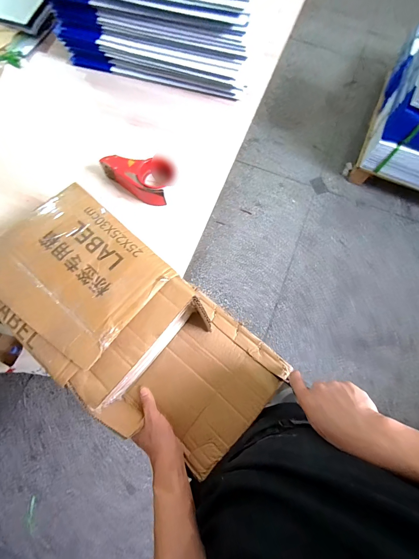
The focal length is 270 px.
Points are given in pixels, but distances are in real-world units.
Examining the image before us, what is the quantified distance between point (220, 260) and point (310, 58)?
4.694 ft

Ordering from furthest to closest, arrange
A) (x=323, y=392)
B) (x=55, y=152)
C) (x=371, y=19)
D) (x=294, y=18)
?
(x=371, y=19)
(x=294, y=18)
(x=55, y=152)
(x=323, y=392)

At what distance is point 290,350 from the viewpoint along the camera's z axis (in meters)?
1.301

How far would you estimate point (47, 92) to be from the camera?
0.699 meters

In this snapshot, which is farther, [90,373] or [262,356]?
[262,356]

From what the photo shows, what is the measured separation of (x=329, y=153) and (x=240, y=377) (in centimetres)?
152.3

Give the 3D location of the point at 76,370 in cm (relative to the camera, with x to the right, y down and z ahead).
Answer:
(-18.8, 12.9, 38.4)

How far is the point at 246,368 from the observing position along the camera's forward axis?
50.9 cm

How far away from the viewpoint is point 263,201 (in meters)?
1.495

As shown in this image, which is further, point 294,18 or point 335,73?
point 335,73

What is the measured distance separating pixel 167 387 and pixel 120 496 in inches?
38.90

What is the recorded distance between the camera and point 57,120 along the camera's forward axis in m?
0.675

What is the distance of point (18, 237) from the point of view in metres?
0.430

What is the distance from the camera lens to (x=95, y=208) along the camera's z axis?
1.511ft

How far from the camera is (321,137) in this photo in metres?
1.598

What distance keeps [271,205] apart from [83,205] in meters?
1.200

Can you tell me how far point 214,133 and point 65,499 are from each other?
150.1 cm

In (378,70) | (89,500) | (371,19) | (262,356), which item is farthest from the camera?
(371,19)

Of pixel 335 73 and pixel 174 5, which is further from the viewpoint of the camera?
pixel 335 73

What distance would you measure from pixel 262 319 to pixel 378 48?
1802mm

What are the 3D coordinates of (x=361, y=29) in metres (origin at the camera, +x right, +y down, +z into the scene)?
(0.980, -1.612, 1.747)

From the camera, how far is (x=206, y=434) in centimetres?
48.1

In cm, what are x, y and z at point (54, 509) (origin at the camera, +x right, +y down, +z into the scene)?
(-64.5, 95.9, 112.9)
